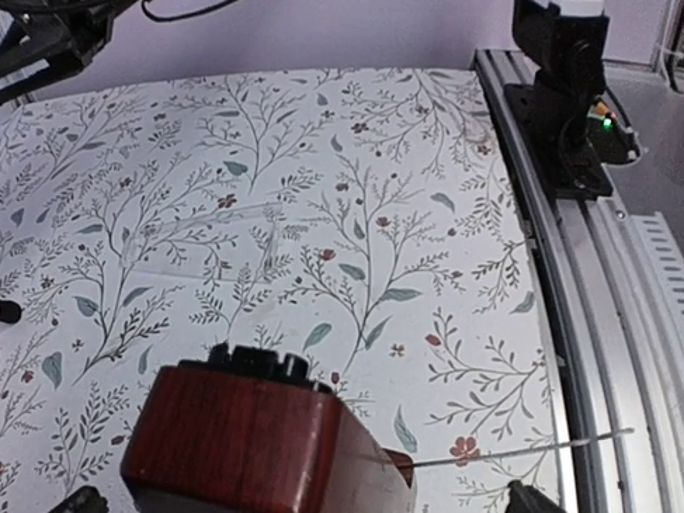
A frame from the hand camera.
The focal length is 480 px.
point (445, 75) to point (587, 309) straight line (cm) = 36.2
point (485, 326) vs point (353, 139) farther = point (353, 139)
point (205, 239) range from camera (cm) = 39.0
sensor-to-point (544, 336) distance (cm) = 31.2
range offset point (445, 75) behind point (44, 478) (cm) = 31.3
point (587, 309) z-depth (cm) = 32.2
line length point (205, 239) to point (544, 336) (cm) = 27.6
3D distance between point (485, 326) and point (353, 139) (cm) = 24.2
